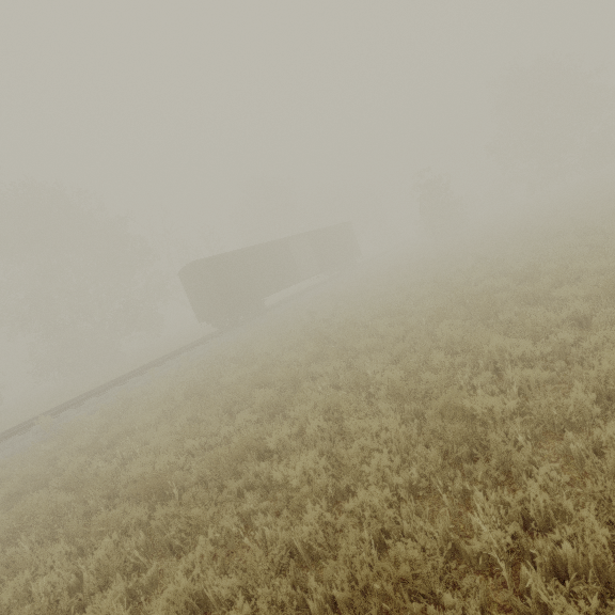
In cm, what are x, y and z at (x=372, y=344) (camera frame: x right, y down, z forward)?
(173, 97, 901)

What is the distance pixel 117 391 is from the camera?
1651 cm

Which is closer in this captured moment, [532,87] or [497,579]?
[497,579]

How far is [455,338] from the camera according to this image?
23.6 ft

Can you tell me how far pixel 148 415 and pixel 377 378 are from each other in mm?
8136

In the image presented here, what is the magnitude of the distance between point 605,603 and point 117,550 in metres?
5.71

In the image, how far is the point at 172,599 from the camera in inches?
140

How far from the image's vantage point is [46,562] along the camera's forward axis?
544cm

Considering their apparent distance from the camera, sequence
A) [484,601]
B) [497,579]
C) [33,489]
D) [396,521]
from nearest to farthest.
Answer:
[484,601] < [497,579] < [396,521] < [33,489]

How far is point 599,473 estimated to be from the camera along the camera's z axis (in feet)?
10.3

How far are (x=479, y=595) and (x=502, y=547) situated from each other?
1.54 ft

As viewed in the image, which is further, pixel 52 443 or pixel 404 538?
pixel 52 443

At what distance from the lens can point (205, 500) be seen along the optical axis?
5004 millimetres

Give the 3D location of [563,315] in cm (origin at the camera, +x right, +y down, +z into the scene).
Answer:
(485, 15, 629)

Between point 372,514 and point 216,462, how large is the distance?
9.77 feet

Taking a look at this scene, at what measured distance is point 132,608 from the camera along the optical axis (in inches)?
163

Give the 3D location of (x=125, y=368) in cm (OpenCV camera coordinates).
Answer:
(-1354, 456, 2621)

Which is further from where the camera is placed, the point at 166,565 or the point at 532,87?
the point at 532,87

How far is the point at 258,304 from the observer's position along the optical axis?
80.6ft

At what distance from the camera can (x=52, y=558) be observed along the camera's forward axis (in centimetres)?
525

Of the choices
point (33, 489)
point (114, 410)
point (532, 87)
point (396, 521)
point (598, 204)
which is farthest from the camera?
point (532, 87)
